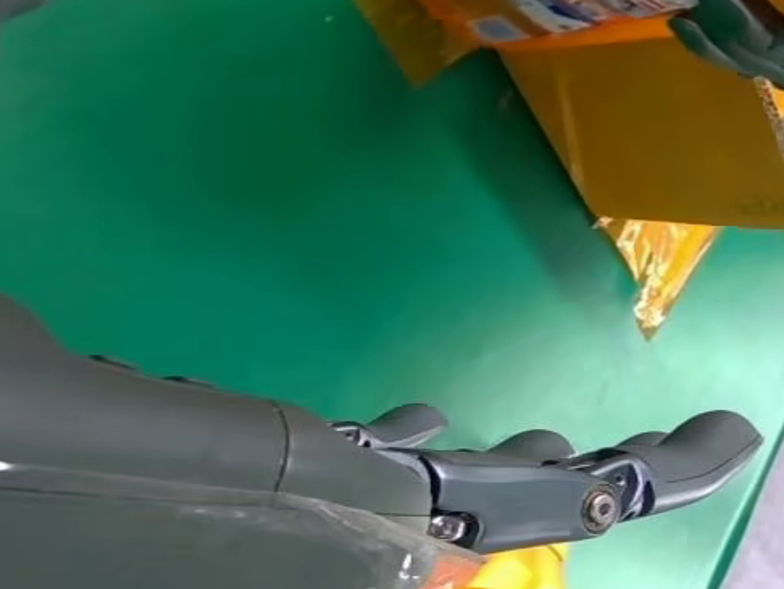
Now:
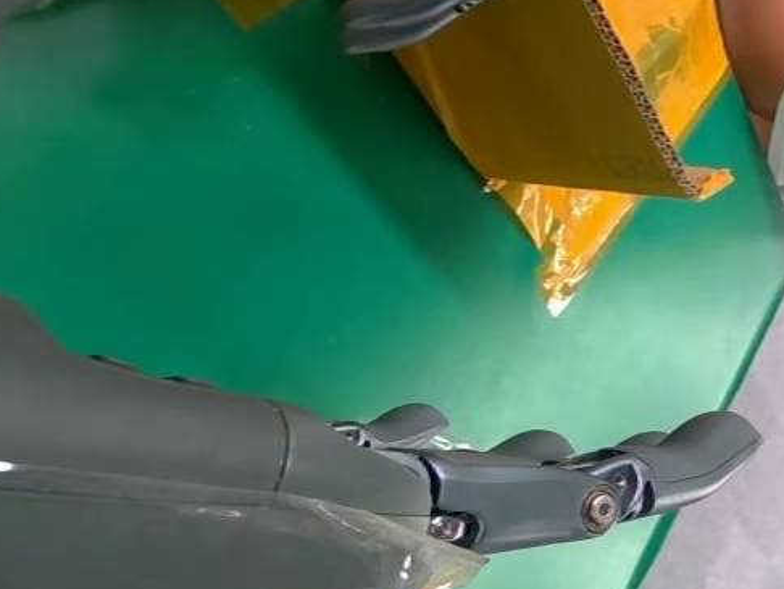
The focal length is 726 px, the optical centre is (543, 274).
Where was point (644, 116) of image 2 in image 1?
[771, 165]
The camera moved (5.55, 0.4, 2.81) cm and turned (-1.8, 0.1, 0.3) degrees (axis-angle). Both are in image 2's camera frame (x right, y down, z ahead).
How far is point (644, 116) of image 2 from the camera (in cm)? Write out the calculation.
Match in image 1: (771, 165)
Lens distortion: small
Corrected for the turn = (771, 165) rotated by (1.8, -0.1, -0.3) degrees = (770, 140)
Disparity in x = 770 - 644 = 126 px
Pixels from centre = 770 - 543 = 227 px
Depth = (focal length · move right - pixels from centre · move ahead) / disparity = (726 · 5.55 - 227 · 2.81) / 126 = (4029.3 - 637.87) / 126 = 3391.43 / 126 = 26.9 cm
